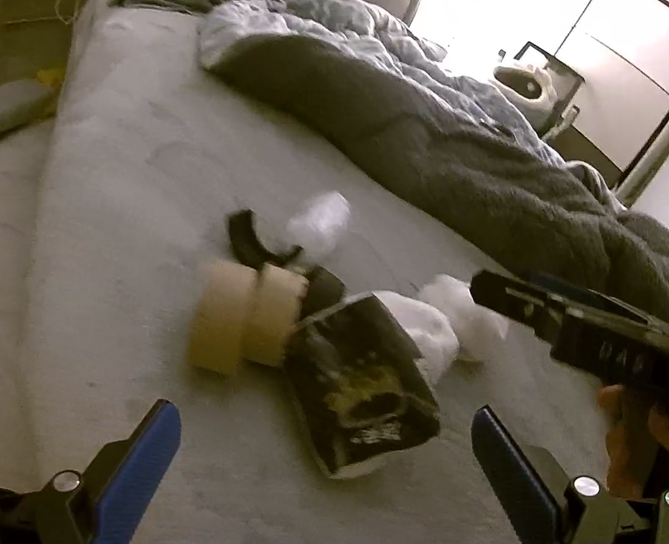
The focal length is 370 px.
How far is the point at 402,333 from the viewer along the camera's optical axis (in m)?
0.165

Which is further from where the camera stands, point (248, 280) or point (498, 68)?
point (498, 68)

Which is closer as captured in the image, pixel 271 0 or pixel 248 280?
pixel 248 280

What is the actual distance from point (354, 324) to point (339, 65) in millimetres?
313

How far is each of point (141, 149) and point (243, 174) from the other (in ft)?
0.305

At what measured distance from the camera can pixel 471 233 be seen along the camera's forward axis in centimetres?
36.0

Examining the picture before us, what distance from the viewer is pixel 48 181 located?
23.6cm

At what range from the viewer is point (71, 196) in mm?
216

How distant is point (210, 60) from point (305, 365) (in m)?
0.452

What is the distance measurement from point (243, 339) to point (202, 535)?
0.085 metres

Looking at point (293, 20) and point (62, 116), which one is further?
point (293, 20)

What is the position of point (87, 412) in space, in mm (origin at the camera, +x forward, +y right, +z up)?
(132, -111, -61)

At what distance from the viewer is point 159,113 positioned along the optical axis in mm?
324

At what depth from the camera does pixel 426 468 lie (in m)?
0.171

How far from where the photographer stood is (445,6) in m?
1.809

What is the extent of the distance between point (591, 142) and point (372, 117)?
6.395 feet

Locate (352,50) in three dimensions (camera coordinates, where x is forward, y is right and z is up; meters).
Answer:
(0.900, 0.055, 0.613)

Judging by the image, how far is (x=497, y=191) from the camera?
356 mm

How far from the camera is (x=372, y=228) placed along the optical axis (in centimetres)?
31.2

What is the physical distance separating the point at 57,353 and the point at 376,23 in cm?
162.6

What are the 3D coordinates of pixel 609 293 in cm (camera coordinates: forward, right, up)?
(30.8, 28.4, -1.6)

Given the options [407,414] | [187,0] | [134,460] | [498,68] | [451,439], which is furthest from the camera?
[498,68]

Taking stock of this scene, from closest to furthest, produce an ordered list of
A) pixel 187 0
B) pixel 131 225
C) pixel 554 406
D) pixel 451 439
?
1. pixel 451 439
2. pixel 131 225
3. pixel 554 406
4. pixel 187 0
